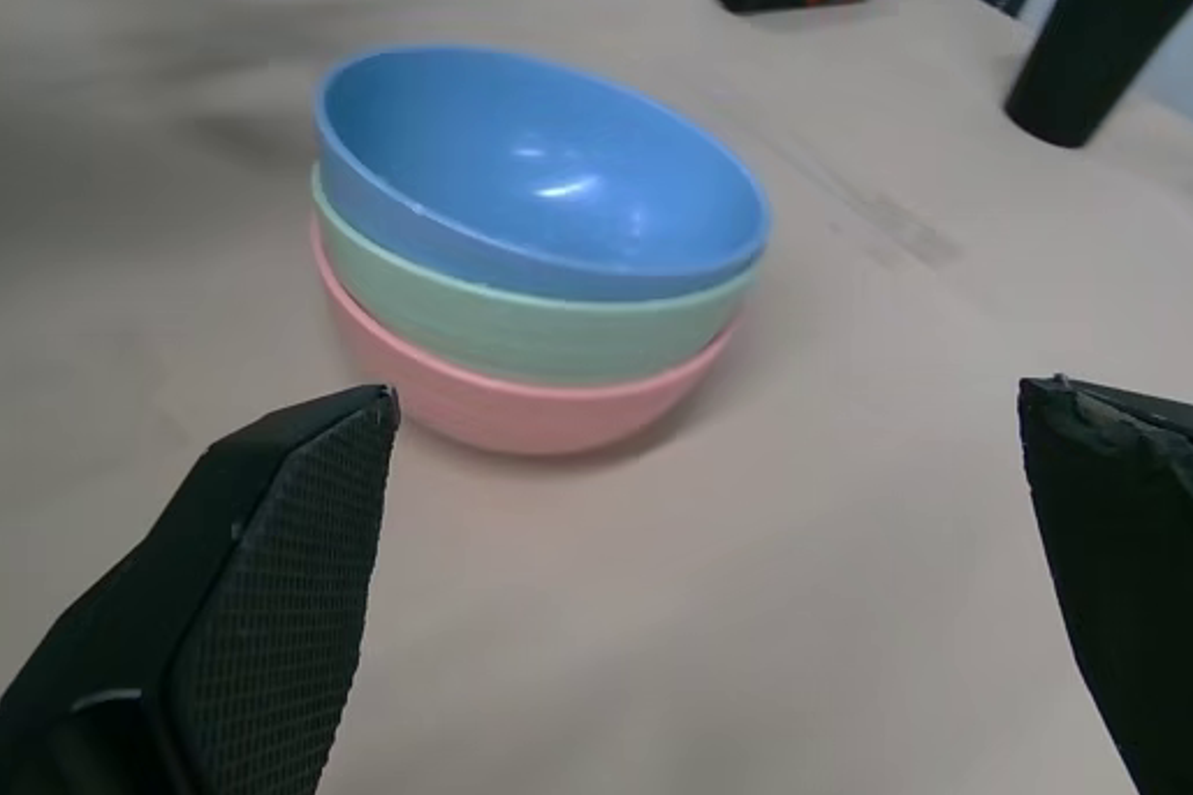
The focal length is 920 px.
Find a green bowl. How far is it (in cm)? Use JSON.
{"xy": [503, 334], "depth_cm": 23.7}
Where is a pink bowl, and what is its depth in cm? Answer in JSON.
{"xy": [496, 416], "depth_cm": 25.4}
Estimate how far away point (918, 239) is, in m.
0.446
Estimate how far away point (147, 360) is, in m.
0.280
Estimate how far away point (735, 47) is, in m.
0.561
